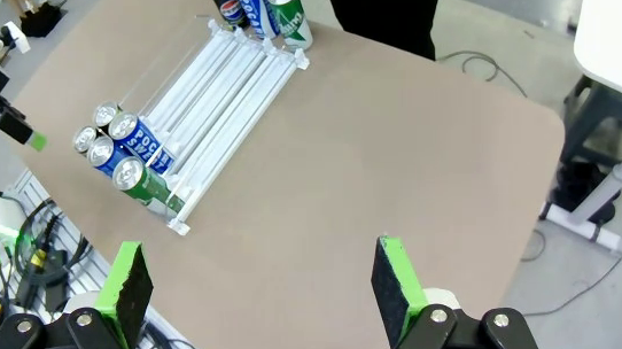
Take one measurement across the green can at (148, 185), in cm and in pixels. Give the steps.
Physical size ≈ 4.6 cm
Opposite edges: (140, 201), (156, 174)
Apparent size = √((156 - 140)² + (201 - 174)²) = 31 px
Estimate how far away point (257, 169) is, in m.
0.674
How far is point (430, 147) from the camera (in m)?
0.602
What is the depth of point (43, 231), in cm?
91.1
